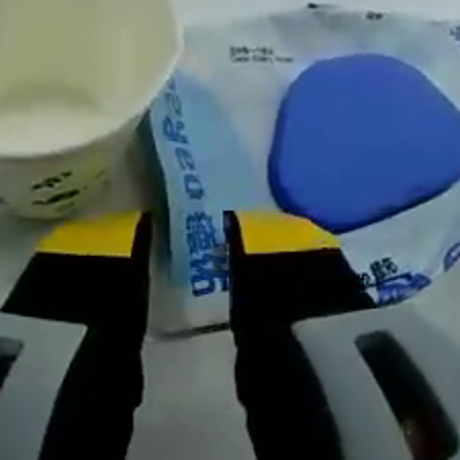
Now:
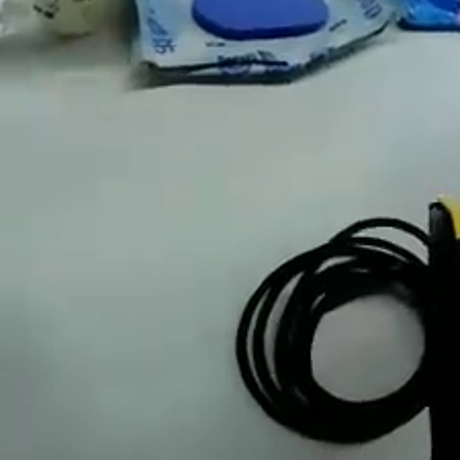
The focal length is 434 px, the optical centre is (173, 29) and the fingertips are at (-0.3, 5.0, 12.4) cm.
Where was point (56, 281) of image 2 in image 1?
out of view
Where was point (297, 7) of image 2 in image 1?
[429, 143]
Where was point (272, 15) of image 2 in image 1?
[393, 169]
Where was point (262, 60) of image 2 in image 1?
[377, 282]
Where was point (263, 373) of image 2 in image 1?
out of view
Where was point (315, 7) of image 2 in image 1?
[455, 138]
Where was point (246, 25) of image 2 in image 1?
[352, 203]
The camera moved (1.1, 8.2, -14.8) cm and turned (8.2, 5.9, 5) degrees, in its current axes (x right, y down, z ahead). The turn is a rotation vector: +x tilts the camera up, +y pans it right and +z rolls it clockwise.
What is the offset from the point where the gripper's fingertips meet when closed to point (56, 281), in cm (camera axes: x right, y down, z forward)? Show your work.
In image 1: out of view, so can't triangulate
Estimated depth: about 15.7 cm
Right of the camera: about -5.0 cm
Down from the camera: about 10.7 cm
Offset = (right, down, depth) - fingertips = (-5.0, 10.7, 15.7) - (-0.3, 5.0, 12.4) = (-4.7, 5.7, 3.3) cm
Between the fingers? no
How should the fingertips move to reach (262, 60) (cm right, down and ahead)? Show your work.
In image 1: (377, 282)
Lens distortion: too large to triangulate
Estimated depth: about 26.5 cm
Right of the camera = (x - centre x) * depth / focal length = (262 - 173) * 26.5 / 434 = 5.4 cm
Down from the camera = (y - centre y) * depth / focal length = (60 - 29) * 26.5 / 434 = 1.9 cm
Offset = (right, down, depth) - fingertips = (5.4, 1.9, 26.5) - (-0.3, 5.0, 12.4) = (5.7, -3.1, 14.1) cm
Between the fingers? no
